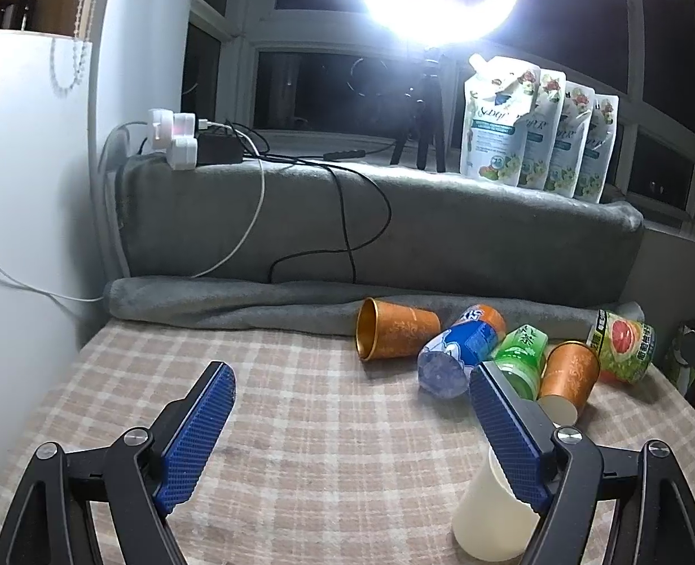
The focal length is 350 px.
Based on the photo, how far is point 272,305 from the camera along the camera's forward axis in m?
0.429

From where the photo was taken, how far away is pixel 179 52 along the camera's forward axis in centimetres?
53.9

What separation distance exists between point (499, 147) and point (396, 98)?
70.3cm

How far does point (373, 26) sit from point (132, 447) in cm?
120.0

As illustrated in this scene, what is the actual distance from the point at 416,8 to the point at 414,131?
0.197m

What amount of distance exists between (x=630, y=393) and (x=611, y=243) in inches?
9.41

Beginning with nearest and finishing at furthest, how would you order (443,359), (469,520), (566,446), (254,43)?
(566,446) < (469,520) < (443,359) < (254,43)

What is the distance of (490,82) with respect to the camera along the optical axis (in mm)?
468

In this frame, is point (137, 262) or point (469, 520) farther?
point (137, 262)

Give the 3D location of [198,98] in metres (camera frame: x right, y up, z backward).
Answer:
(-0.473, 0.576, -0.915)

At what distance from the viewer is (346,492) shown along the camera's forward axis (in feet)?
0.791

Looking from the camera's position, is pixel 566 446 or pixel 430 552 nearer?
pixel 566 446

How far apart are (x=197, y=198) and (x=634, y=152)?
1.666m

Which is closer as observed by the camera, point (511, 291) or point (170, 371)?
point (170, 371)

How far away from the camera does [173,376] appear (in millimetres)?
330

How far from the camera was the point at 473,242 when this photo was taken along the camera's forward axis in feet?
1.426

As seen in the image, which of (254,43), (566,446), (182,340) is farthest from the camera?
(254,43)

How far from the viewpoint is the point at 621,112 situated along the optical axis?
0.983 metres

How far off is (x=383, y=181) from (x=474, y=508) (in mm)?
352

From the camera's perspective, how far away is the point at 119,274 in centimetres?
44.1

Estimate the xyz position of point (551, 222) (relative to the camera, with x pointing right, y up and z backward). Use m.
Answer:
(0.287, 0.083, -0.422)

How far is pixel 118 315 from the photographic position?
1.280 ft

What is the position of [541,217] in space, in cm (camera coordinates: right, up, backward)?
(26.7, 8.9, -41.9)
